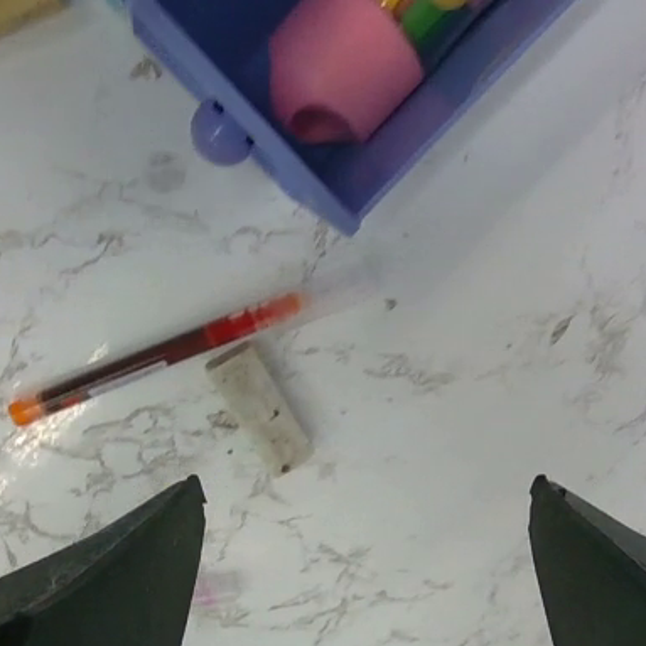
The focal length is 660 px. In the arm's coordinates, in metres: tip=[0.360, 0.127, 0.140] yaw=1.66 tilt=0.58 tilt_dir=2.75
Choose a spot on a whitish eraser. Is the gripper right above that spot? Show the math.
Whitish eraser: at (238, 371)
Spot straight below the gripper: (274, 352)
Gap right in the picture: about -0.015 m
Gap up in the picture: about -0.003 m
Picture right, in the arm's axes = (cos(yaw), sin(yaw)) = (cos(1.66), sin(1.66)) = (-0.089, 0.996)
Picture up, in the arm's axes = (-sin(yaw), cos(yaw)) = (-0.996, -0.089)
Move = gap right * picture right + gap up * picture up = -0.015 * (-0.089, 0.996) + (-0.003) * (-0.996, -0.089) = (0.004, -0.015) m
Goal = tip + move = (0.360, 0.127) + (0.004, -0.015) = (0.364, 0.112) m
Length of the move = sqrt(0.004^2 + (-0.015)^2) = 0.016 m
Lined up (within 0.02 m)? 0.016 < 0.02, so yes
